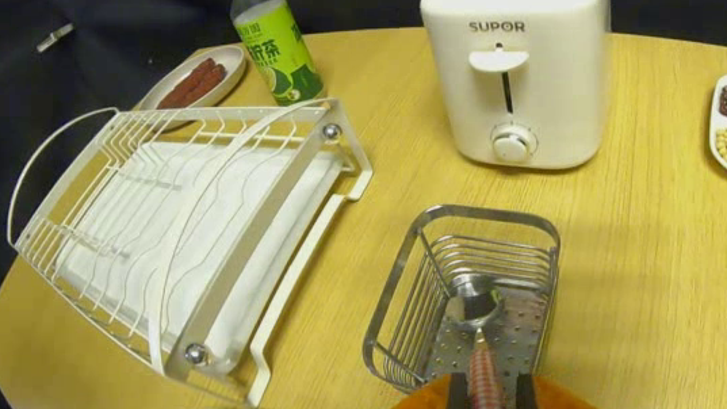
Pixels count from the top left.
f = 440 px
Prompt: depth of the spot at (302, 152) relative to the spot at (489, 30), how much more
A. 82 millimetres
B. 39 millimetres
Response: A

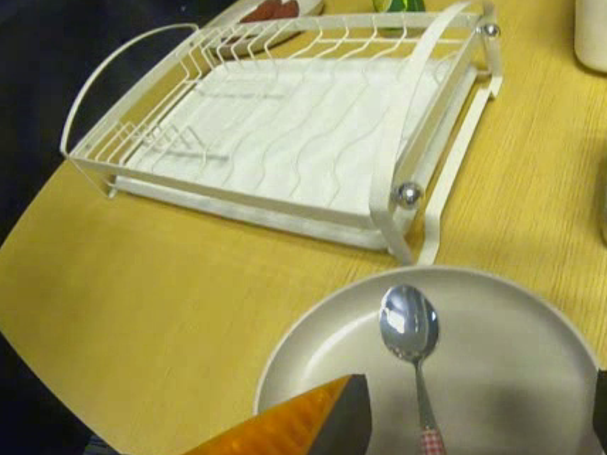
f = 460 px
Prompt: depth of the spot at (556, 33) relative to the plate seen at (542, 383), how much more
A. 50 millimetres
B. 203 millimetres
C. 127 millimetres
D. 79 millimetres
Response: B

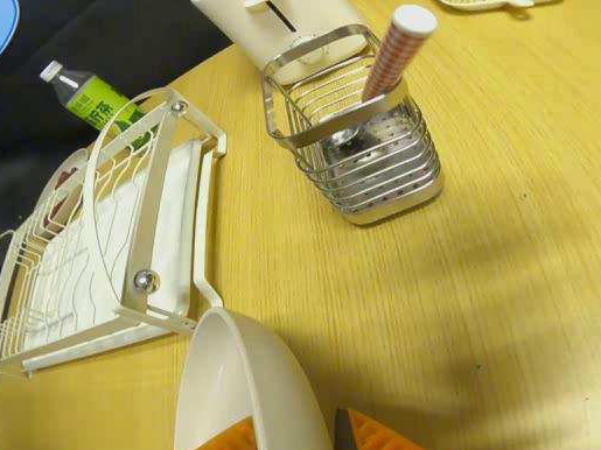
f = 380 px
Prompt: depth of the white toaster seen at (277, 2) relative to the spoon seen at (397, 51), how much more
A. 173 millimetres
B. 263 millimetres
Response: A

